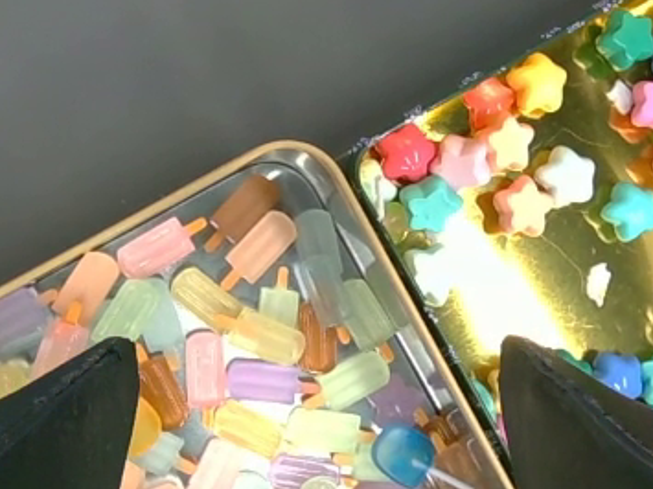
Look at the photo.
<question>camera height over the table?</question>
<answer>It's 27.4 cm up.</answer>
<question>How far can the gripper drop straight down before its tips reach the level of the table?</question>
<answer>The tips are 12.7 cm up.</answer>
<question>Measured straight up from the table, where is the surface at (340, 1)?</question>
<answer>Its height is 0.0 cm.</answer>
